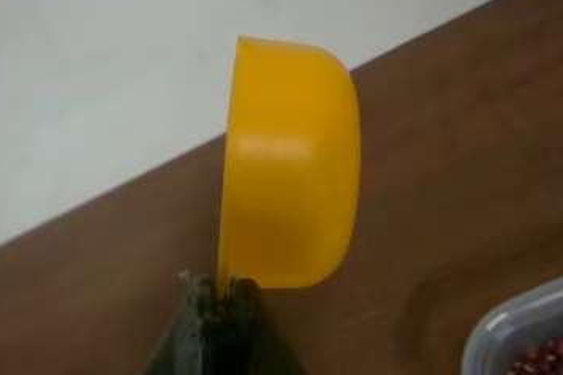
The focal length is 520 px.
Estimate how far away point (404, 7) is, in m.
0.47
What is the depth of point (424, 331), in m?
0.33
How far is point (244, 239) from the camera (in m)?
0.11
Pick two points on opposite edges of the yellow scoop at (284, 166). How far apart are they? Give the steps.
True size ~ 3.2 cm
Edge pixels: (224, 162), (357, 171)
Size in pixels = sqrt((357 - 224)**2 + (171 - 162)**2) = 133 px
